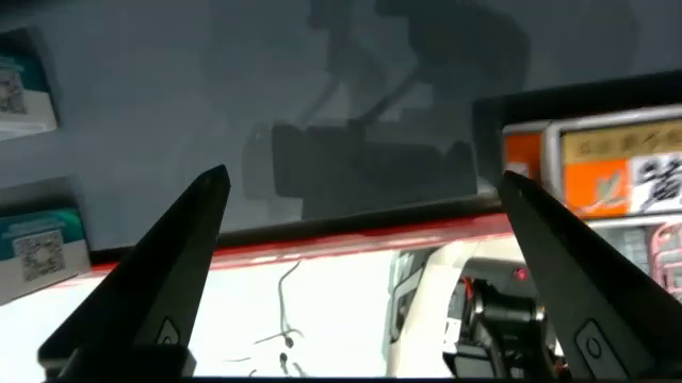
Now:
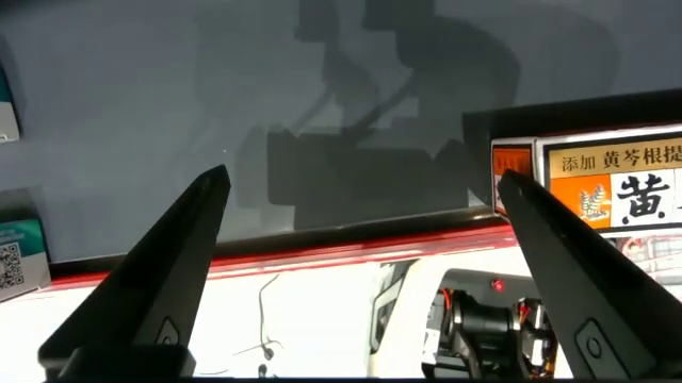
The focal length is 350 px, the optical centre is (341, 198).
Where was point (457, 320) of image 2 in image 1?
[479, 310]
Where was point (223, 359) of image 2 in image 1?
[244, 347]
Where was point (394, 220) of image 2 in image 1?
[406, 205]
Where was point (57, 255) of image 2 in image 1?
[95, 243]
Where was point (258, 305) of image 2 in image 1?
[278, 294]
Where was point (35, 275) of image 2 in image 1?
[75, 261]
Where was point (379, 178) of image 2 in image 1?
[391, 164]
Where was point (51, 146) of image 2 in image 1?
[85, 138]
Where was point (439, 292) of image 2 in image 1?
[460, 281]
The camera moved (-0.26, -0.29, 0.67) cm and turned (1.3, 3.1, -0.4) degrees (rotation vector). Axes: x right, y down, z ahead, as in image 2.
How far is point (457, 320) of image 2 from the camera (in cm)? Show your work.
In image 1: (479, 310)
Lens distortion: small
Without the rotation = (479, 310) rotated by (-1.3, -3.1, 0.4) degrees = (458, 317)
Shift in y = 317 - 320 = -3 px, too small to triangulate
Estimated depth ≈ 85.1 cm
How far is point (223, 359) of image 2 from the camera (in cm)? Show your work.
In image 1: (244, 347)
Lens distortion: small
Without the rotation = (244, 347) rotated by (-1.3, -3.1, 0.4) degrees = (221, 358)
Shift in x = 221 - 223 = -2 px, too small to triangulate
Estimated depth ≈ 119.4 cm
